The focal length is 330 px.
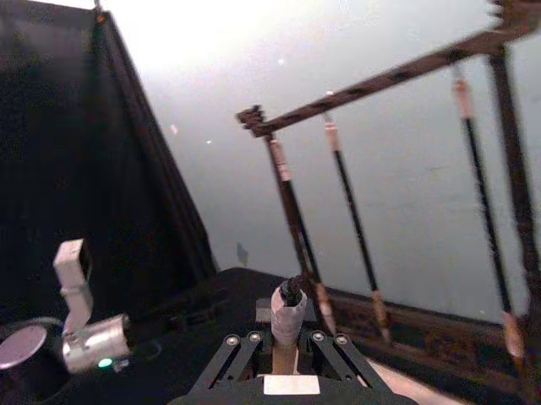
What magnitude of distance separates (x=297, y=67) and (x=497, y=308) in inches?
17.80

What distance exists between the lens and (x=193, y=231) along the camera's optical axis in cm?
108.9

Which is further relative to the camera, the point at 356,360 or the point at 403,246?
the point at 403,246

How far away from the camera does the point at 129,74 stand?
103.4cm

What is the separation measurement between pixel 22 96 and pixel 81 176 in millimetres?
245

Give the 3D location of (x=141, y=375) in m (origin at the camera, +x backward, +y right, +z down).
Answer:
(-0.601, -0.231, 0.315)

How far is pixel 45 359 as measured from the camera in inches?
16.09

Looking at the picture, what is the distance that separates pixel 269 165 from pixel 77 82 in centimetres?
66.1

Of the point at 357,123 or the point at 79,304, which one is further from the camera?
the point at 357,123

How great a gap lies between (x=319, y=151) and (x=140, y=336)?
394mm

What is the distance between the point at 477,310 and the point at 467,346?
18.4cm

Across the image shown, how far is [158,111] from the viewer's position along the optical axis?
1032 millimetres

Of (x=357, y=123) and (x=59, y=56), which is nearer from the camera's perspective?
(x=357, y=123)

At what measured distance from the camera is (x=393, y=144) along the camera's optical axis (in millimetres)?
462

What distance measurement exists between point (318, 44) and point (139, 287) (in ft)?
2.75

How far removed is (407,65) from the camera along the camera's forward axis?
0.26 meters

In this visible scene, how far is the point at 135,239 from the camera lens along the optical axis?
1.00m

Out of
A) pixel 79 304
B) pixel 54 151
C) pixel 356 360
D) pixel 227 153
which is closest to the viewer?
pixel 356 360

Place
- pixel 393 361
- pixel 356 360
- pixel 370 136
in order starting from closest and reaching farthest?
pixel 356 360 → pixel 393 361 → pixel 370 136

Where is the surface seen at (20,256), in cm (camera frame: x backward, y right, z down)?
(-81.9, -61.5, 13.5)

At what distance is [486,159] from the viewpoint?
1.236ft

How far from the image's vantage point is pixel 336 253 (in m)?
0.64

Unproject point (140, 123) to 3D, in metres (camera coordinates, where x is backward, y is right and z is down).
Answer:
(-1.039, -0.400, -0.249)
